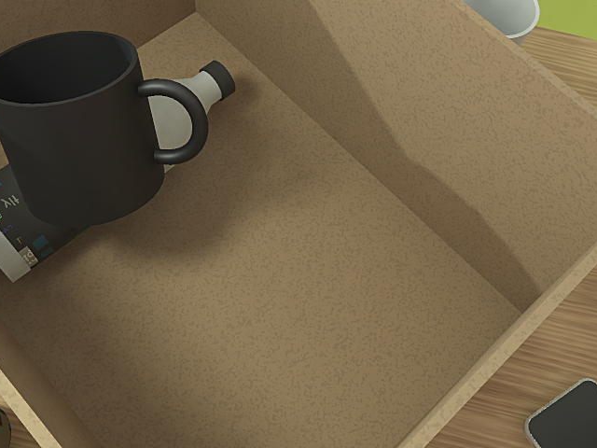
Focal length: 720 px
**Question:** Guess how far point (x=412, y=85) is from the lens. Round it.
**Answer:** approximately 18 inches

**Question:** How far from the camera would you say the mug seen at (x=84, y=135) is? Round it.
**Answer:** approximately 16 inches

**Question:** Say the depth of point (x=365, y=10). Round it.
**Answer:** approximately 18 inches

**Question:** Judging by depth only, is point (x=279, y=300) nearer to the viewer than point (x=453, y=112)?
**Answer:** no

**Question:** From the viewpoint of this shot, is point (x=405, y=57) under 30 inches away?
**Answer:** yes

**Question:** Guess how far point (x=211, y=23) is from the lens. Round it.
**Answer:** approximately 26 inches

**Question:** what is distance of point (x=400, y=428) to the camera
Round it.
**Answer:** approximately 20 inches

